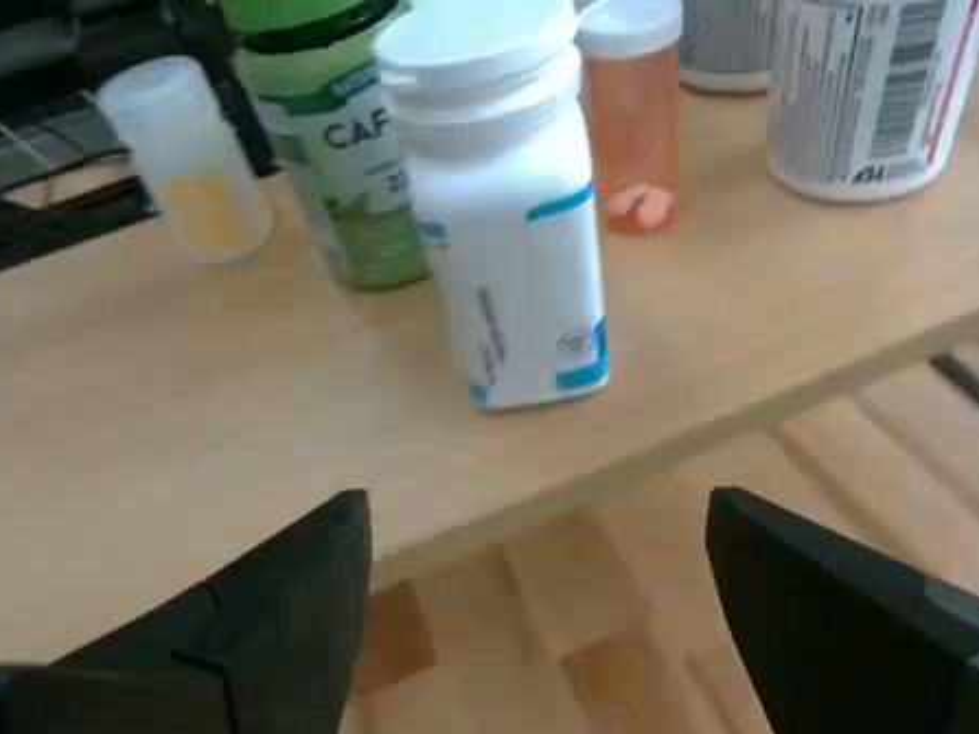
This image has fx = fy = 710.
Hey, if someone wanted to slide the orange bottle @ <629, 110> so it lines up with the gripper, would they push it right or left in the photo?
left

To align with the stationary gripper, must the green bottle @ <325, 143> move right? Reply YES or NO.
YES

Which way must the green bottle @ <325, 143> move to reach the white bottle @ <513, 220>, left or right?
right

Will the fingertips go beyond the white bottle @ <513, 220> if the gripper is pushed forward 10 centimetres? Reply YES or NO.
YES

